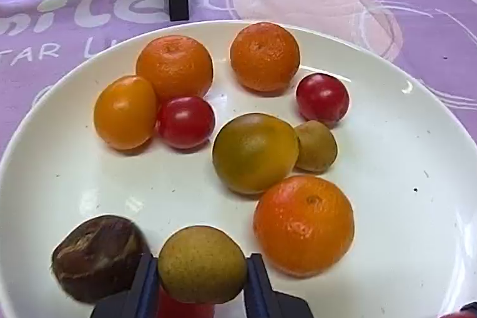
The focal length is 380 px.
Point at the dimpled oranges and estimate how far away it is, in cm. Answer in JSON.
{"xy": [303, 225], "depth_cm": 14.8}
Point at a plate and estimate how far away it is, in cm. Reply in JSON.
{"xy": [442, 136], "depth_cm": 19.8}
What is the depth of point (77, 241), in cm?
14.9
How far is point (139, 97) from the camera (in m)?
0.195
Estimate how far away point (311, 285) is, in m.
0.165
